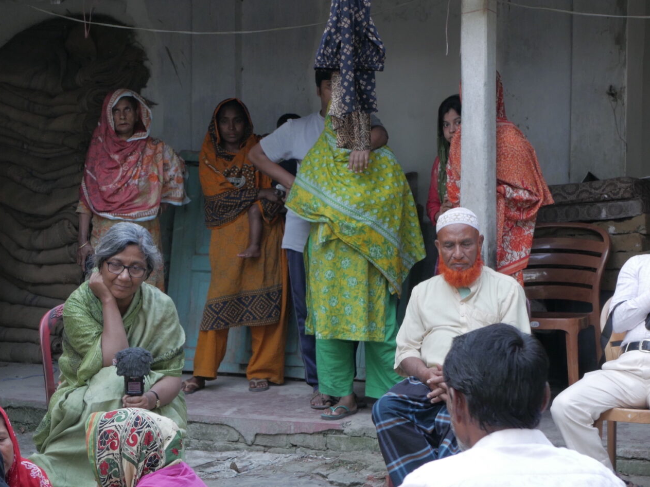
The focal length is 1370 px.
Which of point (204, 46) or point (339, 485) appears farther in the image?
point (204, 46)

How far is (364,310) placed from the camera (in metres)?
7.47

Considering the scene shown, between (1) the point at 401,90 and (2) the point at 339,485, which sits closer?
(2) the point at 339,485

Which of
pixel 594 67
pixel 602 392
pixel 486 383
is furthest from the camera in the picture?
pixel 594 67

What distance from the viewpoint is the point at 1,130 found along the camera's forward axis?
924 centimetres

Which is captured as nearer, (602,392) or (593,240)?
(602,392)

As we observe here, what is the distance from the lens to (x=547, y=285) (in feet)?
25.2

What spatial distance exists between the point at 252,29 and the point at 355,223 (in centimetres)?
192

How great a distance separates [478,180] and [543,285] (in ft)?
3.29

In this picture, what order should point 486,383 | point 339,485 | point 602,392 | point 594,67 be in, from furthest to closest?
point 594,67 > point 339,485 > point 602,392 > point 486,383

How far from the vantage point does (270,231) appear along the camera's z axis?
27.2 ft

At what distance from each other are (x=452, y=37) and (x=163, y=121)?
79.7 inches

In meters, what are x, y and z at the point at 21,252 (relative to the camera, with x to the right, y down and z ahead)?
(-2.04, 0.06, 9.12)

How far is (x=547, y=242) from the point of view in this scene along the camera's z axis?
25.2 ft

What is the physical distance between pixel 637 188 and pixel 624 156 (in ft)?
1.39

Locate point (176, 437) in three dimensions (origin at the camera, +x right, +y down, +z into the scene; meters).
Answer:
(-0.42, 0.55, 3.88)

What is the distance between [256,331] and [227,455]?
116 centimetres

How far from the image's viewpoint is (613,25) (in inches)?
311

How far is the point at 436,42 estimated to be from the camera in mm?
8251

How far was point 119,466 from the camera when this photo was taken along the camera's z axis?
3743 millimetres

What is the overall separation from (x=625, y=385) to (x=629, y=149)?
2.51 metres

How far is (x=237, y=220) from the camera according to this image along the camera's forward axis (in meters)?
8.23

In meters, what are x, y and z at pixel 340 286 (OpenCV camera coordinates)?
(0.08, 0.23, 7.53)
